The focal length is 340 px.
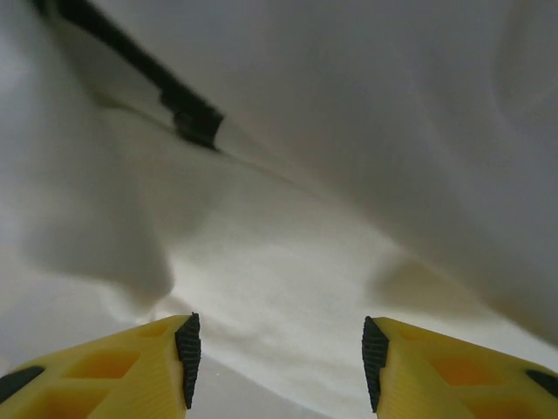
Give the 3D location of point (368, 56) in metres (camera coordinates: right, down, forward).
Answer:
(0.017, -0.028, 0.063)

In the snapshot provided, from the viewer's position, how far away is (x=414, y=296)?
0.316 feet

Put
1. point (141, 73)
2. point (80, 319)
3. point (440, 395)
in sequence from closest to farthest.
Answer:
point (440, 395) < point (141, 73) < point (80, 319)

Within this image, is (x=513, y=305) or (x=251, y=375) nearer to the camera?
(x=513, y=305)

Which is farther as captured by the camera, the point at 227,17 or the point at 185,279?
the point at 185,279

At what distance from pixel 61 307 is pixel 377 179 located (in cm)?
16.4

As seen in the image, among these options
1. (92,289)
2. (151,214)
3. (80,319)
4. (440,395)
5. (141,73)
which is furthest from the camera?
(80,319)

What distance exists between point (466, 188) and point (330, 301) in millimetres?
54

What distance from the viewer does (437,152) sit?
0.229 ft

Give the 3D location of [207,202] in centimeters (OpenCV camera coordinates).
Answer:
(-1.9, -0.2, 9.6)

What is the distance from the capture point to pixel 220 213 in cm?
9.7

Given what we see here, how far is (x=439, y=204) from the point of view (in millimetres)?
77

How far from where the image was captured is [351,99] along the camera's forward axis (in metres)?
0.068

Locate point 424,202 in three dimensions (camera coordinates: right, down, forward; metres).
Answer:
(0.033, -0.002, 0.078)

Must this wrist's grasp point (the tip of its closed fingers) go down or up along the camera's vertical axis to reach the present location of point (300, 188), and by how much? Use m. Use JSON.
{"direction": "up", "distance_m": 0.039}

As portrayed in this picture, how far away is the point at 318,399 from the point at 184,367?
0.093m

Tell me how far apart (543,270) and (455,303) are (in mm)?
23

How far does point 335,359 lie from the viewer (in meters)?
0.127

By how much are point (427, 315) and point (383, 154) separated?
5.5 centimetres

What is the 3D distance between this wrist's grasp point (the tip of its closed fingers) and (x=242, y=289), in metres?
0.027

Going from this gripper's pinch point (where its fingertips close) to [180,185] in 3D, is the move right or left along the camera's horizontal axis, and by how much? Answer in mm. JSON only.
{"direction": "left", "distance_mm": 29}

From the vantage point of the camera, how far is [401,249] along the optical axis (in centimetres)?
8.8

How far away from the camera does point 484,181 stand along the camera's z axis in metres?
0.071

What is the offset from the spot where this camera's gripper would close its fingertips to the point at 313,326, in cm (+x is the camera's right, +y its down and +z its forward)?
(1.1, 0.7, 2.4)

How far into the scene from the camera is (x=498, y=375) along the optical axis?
0.204ft

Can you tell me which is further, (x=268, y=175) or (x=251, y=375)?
(x=251, y=375)

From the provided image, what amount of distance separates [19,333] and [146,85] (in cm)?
20.4
